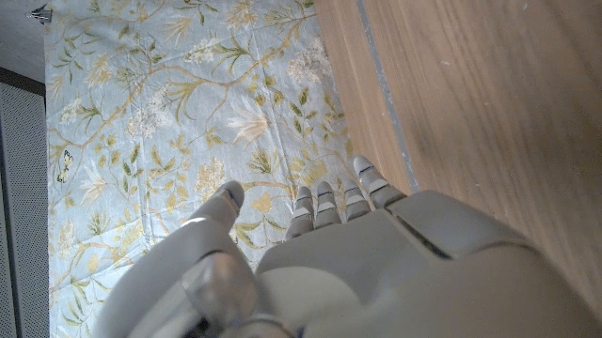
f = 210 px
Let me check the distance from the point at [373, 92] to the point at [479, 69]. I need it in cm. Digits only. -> 17.4
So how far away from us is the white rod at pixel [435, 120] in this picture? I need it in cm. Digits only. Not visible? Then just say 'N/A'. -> N/A
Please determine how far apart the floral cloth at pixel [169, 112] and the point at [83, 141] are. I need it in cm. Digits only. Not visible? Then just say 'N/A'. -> 28.1
